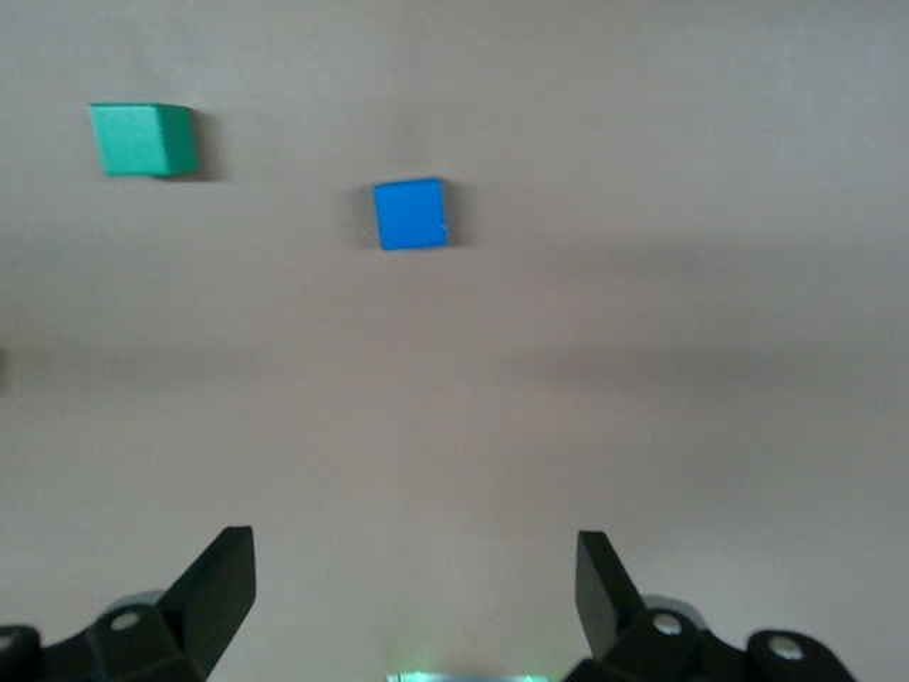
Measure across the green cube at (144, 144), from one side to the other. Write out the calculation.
True size ≈ 4.9 cm
Edge pixels: (144, 103), (144, 175)
Apparent size = 175 - 103 = 72 px
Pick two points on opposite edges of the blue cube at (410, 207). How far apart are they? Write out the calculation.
True size ≈ 5.0 cm
Edge pixels: (408, 180), (415, 248)
Apparent size = √((415 - 408)² + (248 - 180)²) = 68 px
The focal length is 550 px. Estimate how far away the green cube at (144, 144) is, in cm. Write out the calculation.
Distance from the camera = focal length × true size / apparent size = 550 × 4.9 / 72 = 37.4 cm
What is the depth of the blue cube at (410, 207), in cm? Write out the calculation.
Distance from the camera = focal length × true size / apparent size = 550 × 5.0 / 68 = 40.4 cm
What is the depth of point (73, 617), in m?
0.606
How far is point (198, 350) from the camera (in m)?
0.498
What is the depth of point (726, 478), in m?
0.553
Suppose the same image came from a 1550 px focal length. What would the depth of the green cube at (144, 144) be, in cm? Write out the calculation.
Distance from the camera = focal length × true size / apparent size = 1550 × 4.9 / 72 = 105.5 cm
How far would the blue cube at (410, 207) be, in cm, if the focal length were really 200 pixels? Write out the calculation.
Distance from the camera = focal length × true size / apparent size = 200 × 5.0 / 68 = 14.7 cm
